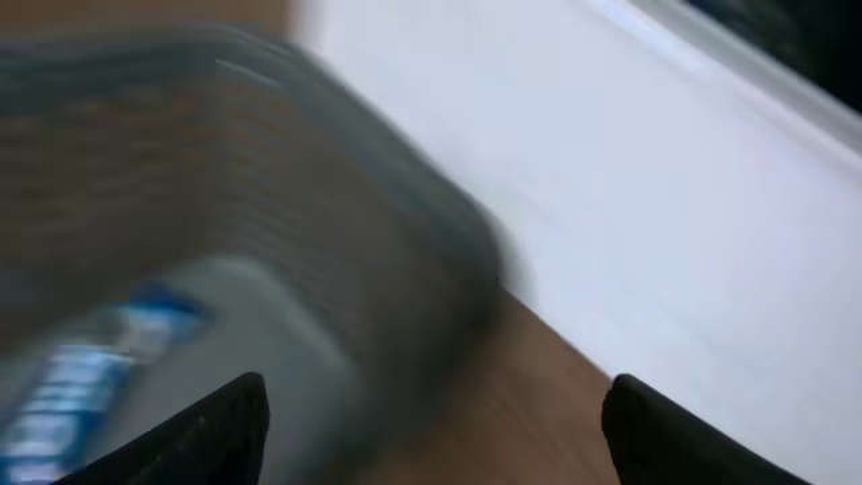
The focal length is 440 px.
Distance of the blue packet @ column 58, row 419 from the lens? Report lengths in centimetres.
around 33.4 centimetres

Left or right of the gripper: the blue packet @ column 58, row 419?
left

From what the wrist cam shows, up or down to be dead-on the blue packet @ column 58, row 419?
down

